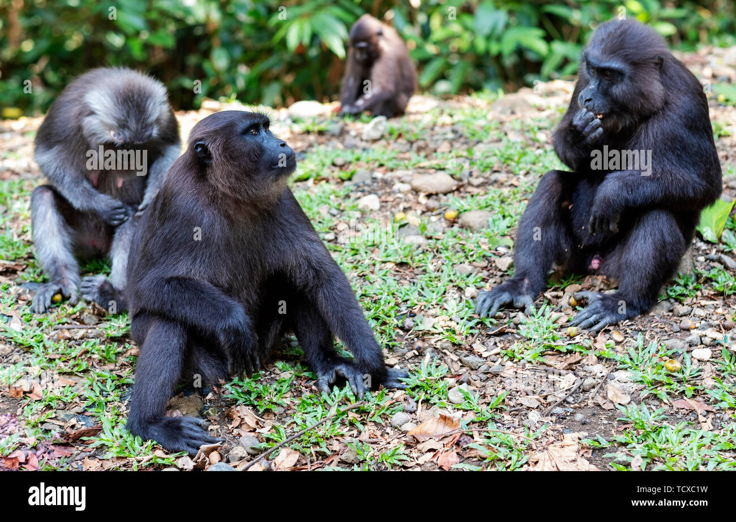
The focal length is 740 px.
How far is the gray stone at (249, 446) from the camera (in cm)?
418.8
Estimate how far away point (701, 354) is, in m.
4.668
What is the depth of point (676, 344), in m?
4.785
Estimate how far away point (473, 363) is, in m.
4.832
